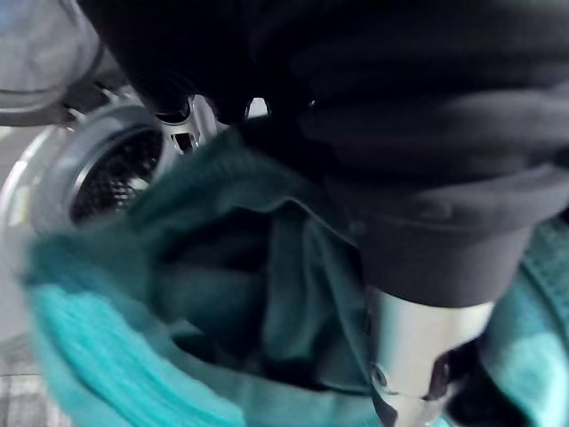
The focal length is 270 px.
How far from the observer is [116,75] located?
52.2cm

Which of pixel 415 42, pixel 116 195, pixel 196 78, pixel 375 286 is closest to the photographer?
pixel 415 42

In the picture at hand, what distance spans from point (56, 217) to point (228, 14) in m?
0.569

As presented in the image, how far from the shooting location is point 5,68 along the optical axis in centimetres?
41.3

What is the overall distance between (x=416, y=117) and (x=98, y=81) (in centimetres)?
66.6

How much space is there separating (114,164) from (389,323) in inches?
25.26

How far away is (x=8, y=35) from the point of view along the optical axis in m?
0.388

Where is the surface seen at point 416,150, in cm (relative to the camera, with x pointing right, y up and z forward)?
(2.3, 1.3, 4.9)

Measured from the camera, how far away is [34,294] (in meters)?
0.071

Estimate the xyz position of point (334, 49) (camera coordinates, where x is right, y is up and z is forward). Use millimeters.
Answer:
(8, 33, 52)

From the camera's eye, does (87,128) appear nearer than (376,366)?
No

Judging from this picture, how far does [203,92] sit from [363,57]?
71 mm

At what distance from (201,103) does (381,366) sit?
14.4 centimetres

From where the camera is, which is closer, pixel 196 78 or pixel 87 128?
pixel 196 78

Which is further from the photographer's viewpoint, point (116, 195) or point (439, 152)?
point (116, 195)

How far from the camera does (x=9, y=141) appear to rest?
57.9cm

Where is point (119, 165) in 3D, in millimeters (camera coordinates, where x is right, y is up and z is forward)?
(-353, 116, 554)

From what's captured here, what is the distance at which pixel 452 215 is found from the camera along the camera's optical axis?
0.049m

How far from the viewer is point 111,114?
551mm

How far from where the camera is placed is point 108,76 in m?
0.519

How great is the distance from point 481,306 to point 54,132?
761mm

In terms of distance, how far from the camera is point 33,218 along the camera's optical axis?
482 millimetres

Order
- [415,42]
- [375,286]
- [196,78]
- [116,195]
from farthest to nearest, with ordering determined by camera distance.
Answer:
[116,195]
[196,78]
[375,286]
[415,42]
